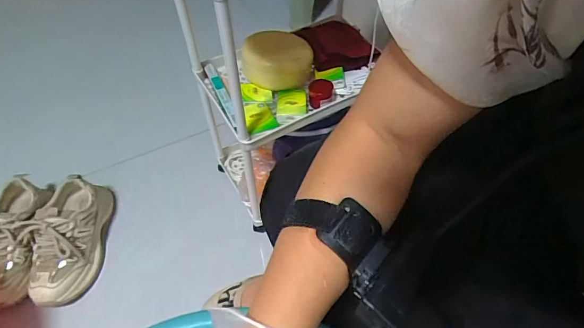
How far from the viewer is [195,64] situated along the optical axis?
672mm

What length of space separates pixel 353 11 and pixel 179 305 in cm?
68.8

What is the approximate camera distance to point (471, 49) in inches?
7.63

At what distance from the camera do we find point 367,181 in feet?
0.895

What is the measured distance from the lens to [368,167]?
0.275m

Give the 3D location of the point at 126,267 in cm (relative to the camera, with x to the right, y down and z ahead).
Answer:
(-34.6, 21.5, 83.0)

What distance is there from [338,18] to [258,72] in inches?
10.40

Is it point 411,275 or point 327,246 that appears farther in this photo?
point 411,275

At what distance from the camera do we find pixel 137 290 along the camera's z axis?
0.803 metres

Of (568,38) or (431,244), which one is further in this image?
(431,244)

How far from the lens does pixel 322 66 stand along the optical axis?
2.235ft

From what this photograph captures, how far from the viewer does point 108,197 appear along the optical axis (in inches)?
34.71

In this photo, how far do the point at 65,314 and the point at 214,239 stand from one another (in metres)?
0.305

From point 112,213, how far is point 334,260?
768 millimetres

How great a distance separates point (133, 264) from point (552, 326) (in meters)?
0.739

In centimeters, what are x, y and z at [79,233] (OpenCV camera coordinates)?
(-39.9, 13.0, 75.1)

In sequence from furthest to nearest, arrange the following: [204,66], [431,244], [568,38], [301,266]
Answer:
[204,66] > [431,244] > [301,266] > [568,38]

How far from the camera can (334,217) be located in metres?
0.260

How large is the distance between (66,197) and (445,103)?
818 mm

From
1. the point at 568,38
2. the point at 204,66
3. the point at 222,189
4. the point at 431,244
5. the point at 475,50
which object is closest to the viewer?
the point at 568,38

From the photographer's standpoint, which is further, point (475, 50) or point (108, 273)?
point (108, 273)

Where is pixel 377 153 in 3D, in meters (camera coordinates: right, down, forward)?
(0.060, -0.007, 0.276)

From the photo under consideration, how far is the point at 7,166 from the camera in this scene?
1546 mm
